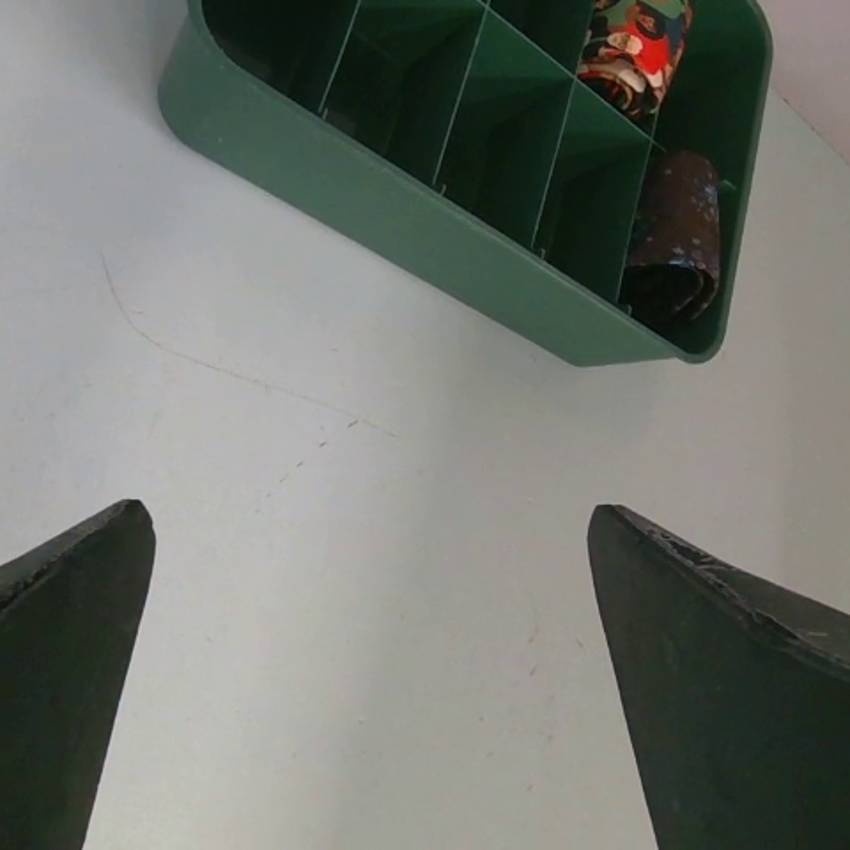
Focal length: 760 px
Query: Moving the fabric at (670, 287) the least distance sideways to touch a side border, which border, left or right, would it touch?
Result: Right.
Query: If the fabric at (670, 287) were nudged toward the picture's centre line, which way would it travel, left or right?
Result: Left.
